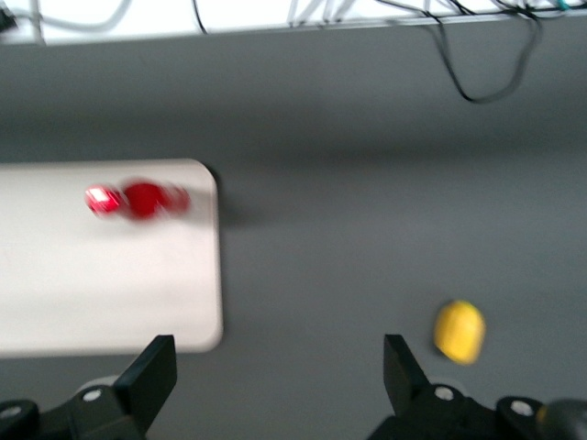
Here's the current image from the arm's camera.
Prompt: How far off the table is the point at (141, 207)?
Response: 14.6 centimetres

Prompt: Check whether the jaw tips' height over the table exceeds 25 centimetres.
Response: Yes

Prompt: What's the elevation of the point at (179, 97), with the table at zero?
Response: 0.0 centimetres

